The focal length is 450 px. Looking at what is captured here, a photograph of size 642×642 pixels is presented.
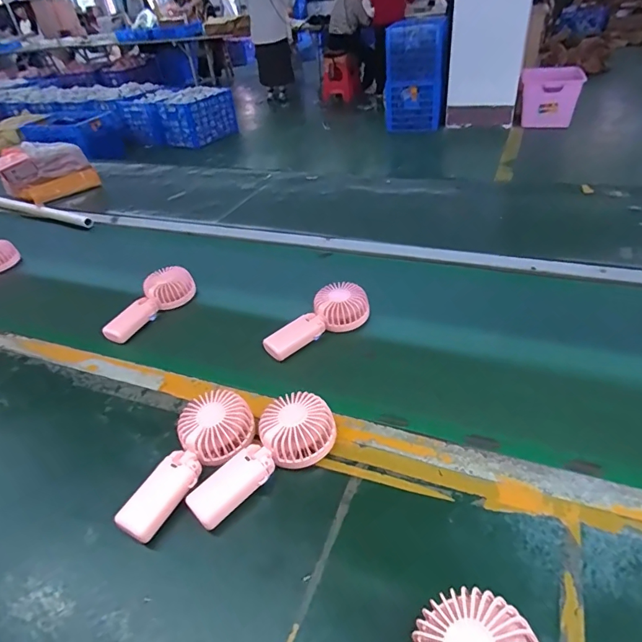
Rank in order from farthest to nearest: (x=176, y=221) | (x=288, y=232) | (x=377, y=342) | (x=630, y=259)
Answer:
(x=176, y=221) → (x=288, y=232) → (x=630, y=259) → (x=377, y=342)

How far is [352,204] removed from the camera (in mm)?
1116

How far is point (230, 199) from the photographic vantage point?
1.19 m

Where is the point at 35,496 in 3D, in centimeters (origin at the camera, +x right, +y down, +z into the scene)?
(-32.9, 20.2, 51.5)

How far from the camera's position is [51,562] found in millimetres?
450

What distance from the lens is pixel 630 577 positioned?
39.4 centimetres

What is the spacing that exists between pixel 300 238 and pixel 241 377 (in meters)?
0.37

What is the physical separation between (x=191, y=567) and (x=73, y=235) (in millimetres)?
925

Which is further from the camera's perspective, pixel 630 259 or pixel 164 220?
pixel 164 220

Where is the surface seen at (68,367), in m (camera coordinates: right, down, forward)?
(-0.390, 0.071, 0.691)

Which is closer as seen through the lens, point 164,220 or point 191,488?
point 191,488

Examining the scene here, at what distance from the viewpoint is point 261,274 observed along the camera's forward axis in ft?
2.84

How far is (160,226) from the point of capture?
3.580 ft

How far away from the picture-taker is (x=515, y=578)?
401 mm

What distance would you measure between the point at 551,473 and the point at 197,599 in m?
0.38

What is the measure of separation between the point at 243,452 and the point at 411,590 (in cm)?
21.7

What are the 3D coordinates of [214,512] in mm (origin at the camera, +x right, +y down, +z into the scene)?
(-108, 194, 454)

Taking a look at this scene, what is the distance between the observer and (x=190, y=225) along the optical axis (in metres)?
1.07

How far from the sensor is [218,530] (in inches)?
18.21

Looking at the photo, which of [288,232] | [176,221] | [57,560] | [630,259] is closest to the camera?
[57,560]

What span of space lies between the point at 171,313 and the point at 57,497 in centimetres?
36.1

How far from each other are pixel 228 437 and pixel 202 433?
0.03 metres

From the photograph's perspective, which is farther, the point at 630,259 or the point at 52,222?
the point at 52,222
